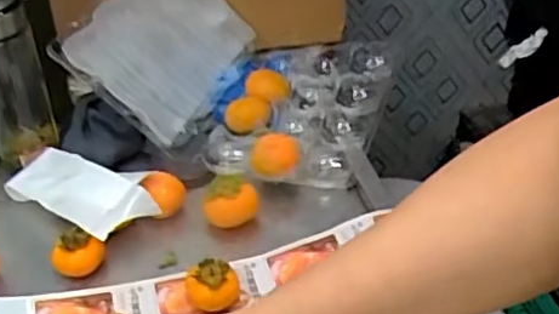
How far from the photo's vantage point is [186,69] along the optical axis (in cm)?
80.3

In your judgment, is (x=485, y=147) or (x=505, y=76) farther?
(x=505, y=76)

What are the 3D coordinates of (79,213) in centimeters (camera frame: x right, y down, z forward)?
(-17.9, 5.1, 62.4)

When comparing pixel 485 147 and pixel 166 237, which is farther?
pixel 166 237

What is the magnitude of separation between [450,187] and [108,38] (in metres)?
0.47

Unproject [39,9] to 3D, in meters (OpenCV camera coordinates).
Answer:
(-0.243, -0.150, 0.717)

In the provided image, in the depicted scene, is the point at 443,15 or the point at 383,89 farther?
the point at 443,15

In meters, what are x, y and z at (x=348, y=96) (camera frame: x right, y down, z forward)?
(0.072, -0.063, 0.762)

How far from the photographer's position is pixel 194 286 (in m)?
0.58

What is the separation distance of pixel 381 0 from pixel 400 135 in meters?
0.26

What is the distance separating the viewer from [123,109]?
0.72 meters

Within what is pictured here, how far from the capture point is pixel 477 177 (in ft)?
1.23

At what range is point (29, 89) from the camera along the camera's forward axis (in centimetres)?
76.0

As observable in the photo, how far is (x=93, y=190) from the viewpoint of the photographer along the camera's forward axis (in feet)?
2.10

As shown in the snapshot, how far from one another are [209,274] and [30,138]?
0.27 meters

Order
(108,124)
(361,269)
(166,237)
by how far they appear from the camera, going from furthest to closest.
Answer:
1. (108,124)
2. (166,237)
3. (361,269)

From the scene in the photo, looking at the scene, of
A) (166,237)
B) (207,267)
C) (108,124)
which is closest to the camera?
(207,267)

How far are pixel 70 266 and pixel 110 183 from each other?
0.284ft

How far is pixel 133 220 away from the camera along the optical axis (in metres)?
0.64

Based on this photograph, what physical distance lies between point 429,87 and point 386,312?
2.787 feet

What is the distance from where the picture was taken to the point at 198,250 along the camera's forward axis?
65.6 centimetres

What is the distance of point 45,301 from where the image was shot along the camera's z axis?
1.944 ft

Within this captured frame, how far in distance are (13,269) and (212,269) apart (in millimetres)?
206
